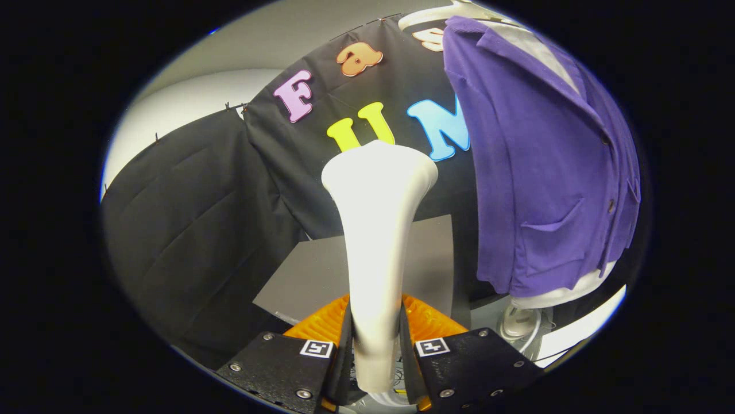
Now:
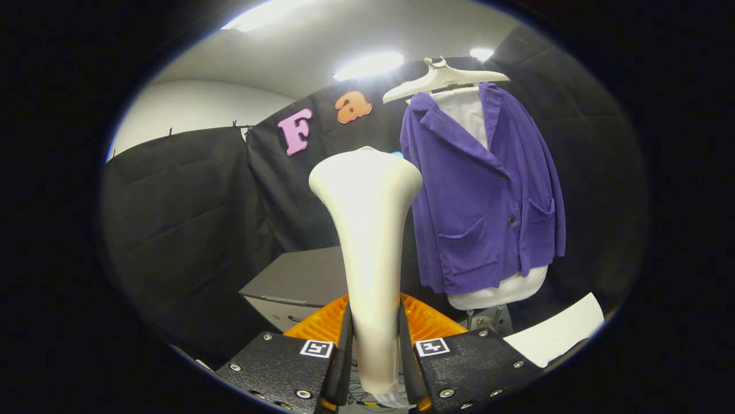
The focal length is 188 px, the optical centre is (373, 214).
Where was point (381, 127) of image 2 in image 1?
[399, 75]
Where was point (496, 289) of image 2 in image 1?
[568, 289]
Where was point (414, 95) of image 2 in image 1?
[448, 18]
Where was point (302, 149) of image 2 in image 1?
[307, 112]
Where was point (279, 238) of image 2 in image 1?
[300, 217]
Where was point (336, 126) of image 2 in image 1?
[343, 81]
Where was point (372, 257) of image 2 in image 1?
moved
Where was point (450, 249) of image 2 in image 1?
[533, 244]
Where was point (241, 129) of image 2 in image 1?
[236, 108]
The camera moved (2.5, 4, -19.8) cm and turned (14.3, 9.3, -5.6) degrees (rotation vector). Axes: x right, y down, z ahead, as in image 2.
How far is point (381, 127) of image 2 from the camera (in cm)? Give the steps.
Match in image 1: (399, 75)
Lens distortion: too large to triangulate
Depth by eye: about 95.7 cm
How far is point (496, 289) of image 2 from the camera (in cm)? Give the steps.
Match in image 1: (568, 289)
Lens distortion: too large to triangulate
Depth by eye: about 39.2 cm
